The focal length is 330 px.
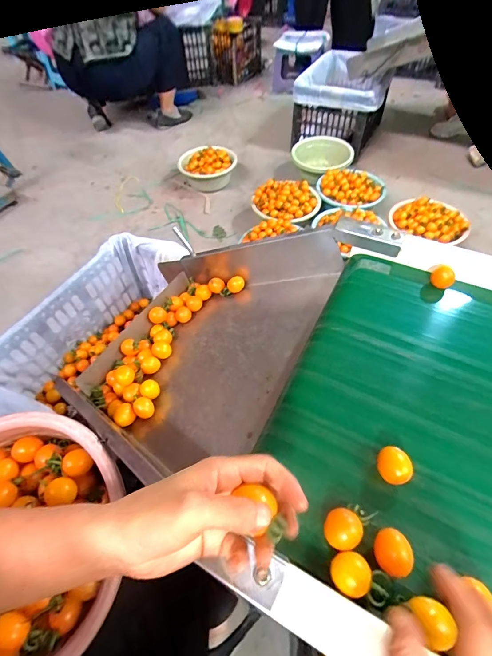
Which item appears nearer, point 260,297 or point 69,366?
point 260,297

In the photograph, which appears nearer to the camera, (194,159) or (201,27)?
(194,159)

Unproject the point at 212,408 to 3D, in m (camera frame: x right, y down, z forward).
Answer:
(-0.045, 0.108, 0.443)

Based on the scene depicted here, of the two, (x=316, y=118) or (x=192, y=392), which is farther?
(x=316, y=118)

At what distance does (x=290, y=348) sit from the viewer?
0.47 metres

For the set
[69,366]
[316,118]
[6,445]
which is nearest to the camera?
[6,445]

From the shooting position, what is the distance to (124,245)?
87.0 cm

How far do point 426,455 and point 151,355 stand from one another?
419mm

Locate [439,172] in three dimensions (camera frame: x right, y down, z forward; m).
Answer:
(0.884, -0.709, 1.497)

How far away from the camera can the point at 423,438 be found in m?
0.33

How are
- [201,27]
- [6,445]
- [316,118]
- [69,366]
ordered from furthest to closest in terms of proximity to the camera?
[201,27]
[316,118]
[69,366]
[6,445]

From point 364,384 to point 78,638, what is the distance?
0.37 m

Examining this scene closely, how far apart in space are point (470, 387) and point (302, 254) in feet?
1.03

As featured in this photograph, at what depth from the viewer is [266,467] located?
0.24 metres

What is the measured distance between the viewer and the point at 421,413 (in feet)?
1.13

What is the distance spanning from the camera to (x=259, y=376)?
1.476 feet

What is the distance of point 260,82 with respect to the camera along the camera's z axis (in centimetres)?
217.1

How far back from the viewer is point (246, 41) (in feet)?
7.07

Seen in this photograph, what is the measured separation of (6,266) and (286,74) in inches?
79.51

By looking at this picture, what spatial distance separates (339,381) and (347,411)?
0.04 m

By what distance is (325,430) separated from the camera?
338 mm

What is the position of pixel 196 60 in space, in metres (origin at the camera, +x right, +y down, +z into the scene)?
(-0.307, -1.675, 2.050)

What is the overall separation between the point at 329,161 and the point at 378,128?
47.8 centimetres
